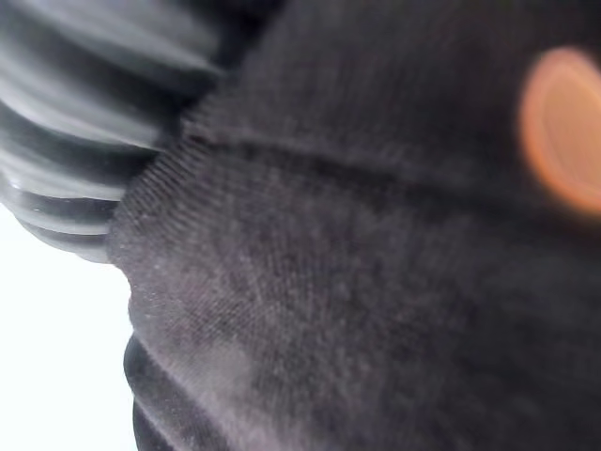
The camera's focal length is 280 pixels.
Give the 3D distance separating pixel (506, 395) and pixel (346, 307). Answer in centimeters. Around 2.3 centimeters, point to point.
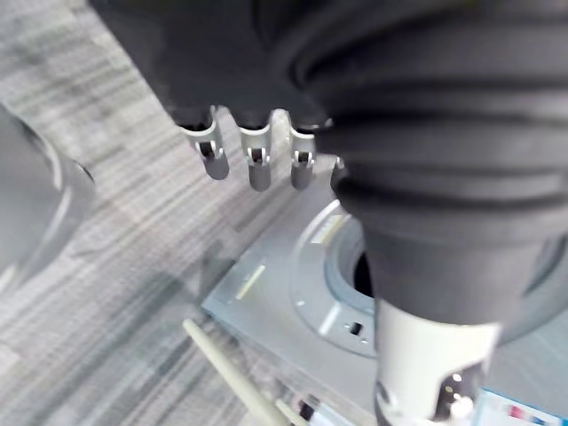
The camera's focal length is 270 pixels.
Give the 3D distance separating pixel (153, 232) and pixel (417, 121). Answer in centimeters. Around 62.9 centimeters, point to point.
